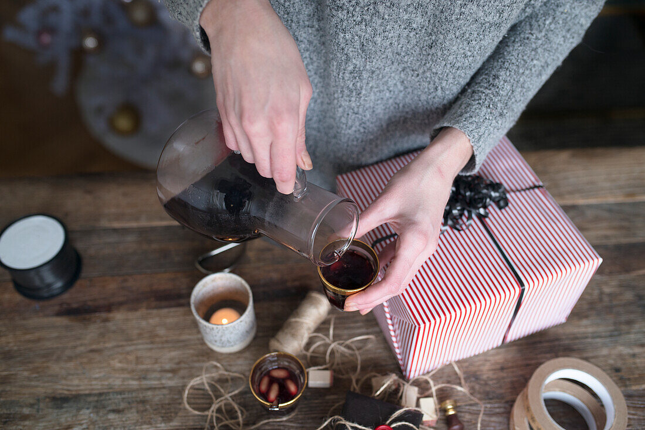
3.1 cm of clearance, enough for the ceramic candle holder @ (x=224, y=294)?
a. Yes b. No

b

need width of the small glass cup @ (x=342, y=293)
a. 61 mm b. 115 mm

a

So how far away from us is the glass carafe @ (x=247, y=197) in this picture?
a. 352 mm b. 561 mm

b

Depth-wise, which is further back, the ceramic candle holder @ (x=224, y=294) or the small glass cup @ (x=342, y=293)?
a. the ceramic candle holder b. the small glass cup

a

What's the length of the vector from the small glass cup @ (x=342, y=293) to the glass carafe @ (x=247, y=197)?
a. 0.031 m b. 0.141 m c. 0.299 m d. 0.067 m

b

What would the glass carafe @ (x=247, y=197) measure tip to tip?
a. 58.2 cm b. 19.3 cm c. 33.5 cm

b

